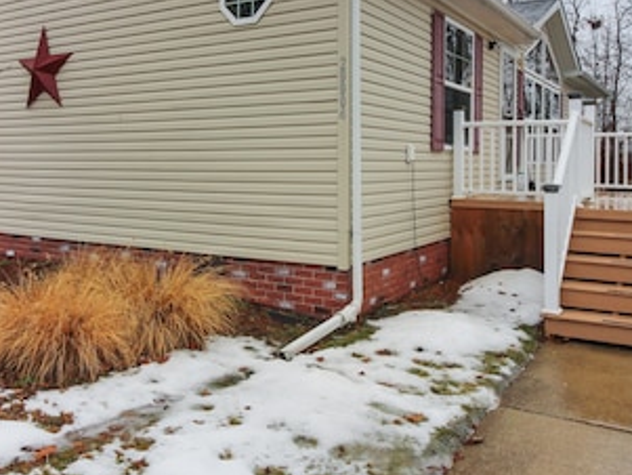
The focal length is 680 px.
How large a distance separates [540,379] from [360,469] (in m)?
2.15

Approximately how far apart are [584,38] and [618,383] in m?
26.1

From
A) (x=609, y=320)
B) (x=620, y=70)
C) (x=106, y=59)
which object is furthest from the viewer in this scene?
(x=620, y=70)

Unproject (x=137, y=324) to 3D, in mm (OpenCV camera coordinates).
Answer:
(-1295, 615, 4915)

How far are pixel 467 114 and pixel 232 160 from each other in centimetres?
361

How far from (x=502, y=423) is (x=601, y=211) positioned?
3469 millimetres

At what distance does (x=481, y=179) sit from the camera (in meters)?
8.60

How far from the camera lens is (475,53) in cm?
899

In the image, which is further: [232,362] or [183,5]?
[183,5]

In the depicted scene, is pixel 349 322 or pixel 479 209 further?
pixel 479 209

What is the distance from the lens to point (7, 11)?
794 centimetres

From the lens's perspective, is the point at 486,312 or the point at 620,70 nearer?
the point at 486,312

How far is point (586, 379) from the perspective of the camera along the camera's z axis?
5051 mm

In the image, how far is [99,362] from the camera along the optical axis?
456 centimetres

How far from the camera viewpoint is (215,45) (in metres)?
6.38

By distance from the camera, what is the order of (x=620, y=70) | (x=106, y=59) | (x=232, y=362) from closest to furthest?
1. (x=232, y=362)
2. (x=106, y=59)
3. (x=620, y=70)

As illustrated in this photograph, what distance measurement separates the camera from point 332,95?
19.0ft

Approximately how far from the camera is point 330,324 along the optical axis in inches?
226

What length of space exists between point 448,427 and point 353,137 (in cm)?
270

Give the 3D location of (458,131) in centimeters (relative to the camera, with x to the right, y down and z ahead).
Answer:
(168, -128, 805)

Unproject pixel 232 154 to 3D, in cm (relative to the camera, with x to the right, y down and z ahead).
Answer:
(-81, -81, 642)

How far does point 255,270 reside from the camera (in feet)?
20.9

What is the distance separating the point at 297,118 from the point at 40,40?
3.69 meters
